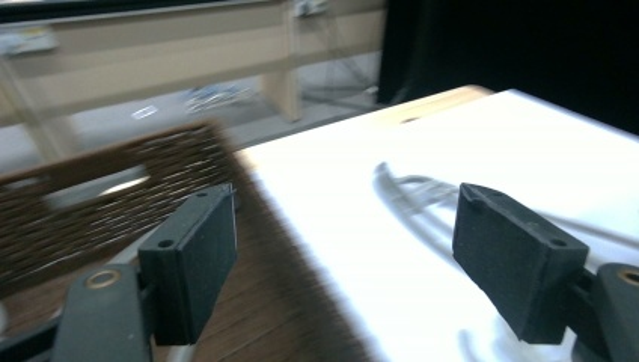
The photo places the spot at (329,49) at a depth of 6 feet.
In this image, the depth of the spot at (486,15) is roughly 4 feet.
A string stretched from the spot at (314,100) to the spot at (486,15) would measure 4 feet.
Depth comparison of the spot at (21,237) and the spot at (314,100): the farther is the spot at (314,100).
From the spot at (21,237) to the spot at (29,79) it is 4 feet.
